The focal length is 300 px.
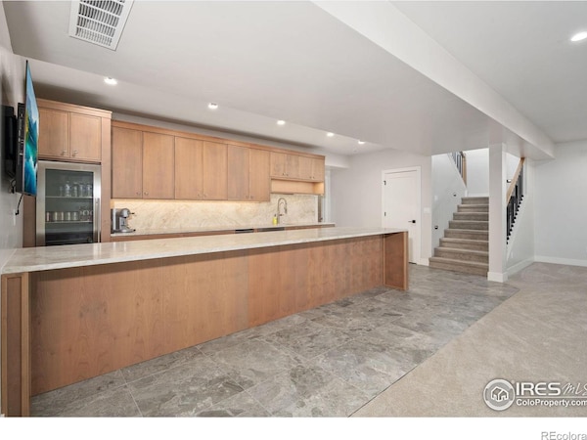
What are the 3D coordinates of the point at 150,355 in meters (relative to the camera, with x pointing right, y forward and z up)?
(-1.09, 2.23, -1.03)

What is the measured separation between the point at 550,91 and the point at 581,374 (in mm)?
2945

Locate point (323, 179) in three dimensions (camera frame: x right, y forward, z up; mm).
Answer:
(664, 6617, 906)

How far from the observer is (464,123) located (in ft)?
11.7

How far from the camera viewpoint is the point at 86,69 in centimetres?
232

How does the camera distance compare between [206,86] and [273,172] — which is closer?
[206,86]

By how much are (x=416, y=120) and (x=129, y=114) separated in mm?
3943

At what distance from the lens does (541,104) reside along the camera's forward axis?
3730mm

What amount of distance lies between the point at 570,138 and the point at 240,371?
7.07 m

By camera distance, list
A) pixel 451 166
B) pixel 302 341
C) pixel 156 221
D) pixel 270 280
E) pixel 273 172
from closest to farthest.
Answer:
1. pixel 302 341
2. pixel 270 280
3. pixel 156 221
4. pixel 273 172
5. pixel 451 166

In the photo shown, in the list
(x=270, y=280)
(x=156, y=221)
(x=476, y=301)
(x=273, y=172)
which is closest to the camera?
(x=270, y=280)

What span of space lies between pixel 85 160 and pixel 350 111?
3.16 meters

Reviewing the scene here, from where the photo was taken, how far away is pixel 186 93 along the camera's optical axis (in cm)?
274

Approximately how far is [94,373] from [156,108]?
11.0ft

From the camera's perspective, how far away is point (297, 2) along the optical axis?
5.07ft

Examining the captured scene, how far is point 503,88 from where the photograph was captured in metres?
3.24

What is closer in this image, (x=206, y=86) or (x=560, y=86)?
(x=206, y=86)

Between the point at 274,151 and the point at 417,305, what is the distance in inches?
147

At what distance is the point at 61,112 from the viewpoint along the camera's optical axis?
336 cm

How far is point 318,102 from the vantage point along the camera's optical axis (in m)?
2.97

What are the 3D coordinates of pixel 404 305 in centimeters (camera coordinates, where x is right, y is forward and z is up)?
(132, 352, -102)

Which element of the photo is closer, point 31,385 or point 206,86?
point 31,385

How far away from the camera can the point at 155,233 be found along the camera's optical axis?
4.03 meters
